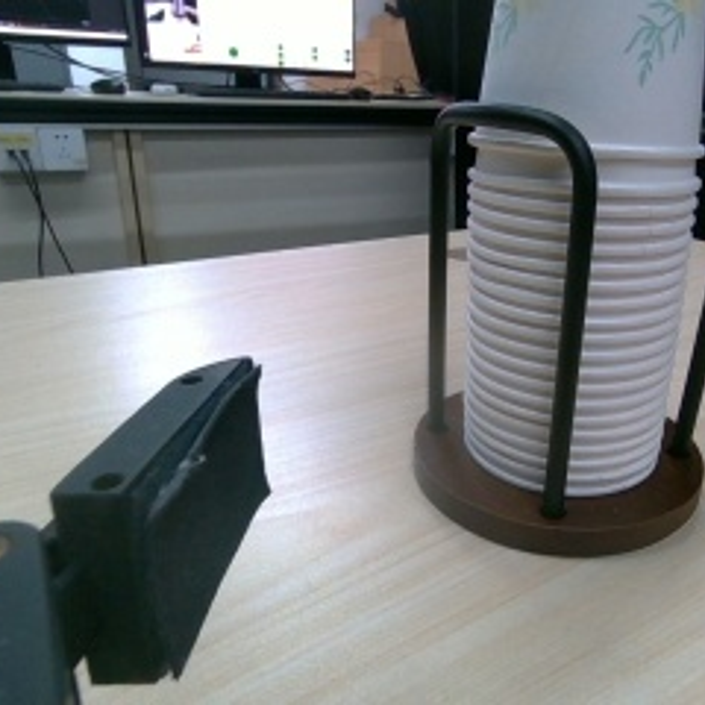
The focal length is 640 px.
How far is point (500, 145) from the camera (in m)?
0.18
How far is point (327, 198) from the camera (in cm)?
176.7
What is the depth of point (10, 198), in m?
1.31
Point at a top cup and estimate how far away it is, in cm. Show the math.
Location: (600, 63)
Endpoints: (486, 73), (703, 73)
Apparent size = 703 - 486 = 217 px
Actual size: about 6.1 cm
Distance = focal length * actual size / apparent size = 640 * 6.1 / 217 = 18.0 cm
